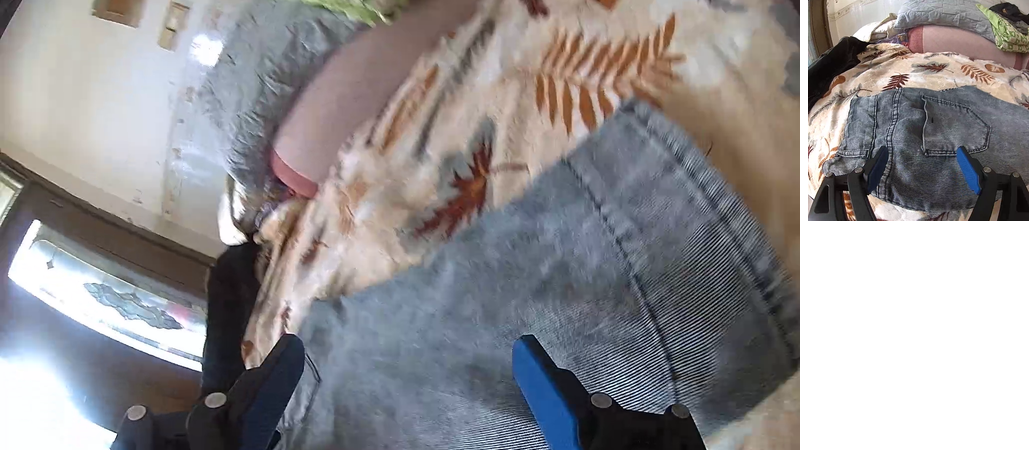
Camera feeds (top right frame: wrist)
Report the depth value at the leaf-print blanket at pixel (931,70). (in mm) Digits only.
366
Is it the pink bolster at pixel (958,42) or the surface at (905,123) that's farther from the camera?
pink bolster at pixel (958,42)
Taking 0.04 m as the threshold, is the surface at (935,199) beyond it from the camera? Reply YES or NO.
YES.
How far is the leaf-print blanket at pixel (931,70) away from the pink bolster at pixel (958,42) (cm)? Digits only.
35
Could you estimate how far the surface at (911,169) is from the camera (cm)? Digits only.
11
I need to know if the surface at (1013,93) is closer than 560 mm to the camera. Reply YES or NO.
YES.
